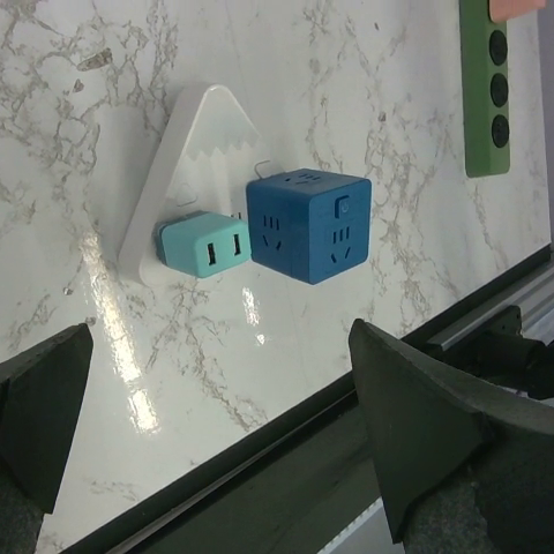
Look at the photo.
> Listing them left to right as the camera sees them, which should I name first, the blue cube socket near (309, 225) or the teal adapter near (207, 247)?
The teal adapter.
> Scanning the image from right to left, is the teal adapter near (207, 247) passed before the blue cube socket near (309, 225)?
No.
